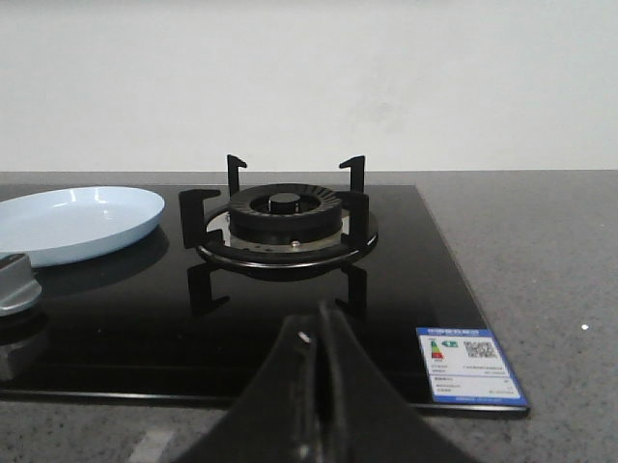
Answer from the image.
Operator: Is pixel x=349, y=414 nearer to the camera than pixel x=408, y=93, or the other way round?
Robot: Pixel x=349, y=414
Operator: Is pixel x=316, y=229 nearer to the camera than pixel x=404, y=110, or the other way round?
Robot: Pixel x=316, y=229
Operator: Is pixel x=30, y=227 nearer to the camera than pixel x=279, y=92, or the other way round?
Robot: Pixel x=30, y=227
